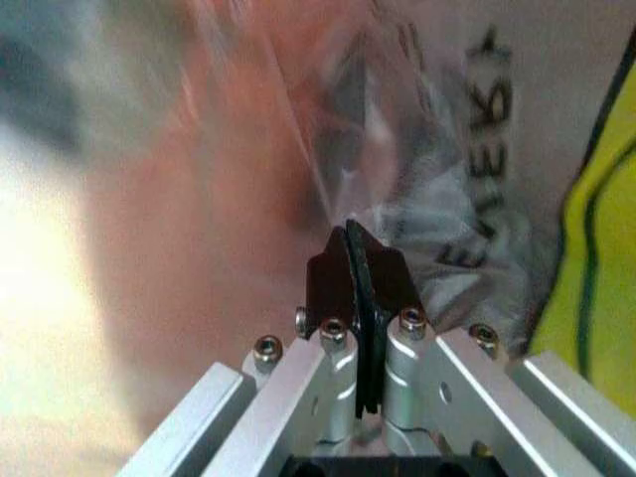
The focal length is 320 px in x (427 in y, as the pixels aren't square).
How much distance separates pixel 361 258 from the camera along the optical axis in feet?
0.367

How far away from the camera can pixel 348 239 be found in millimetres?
123

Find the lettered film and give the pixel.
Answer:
(448, 199)
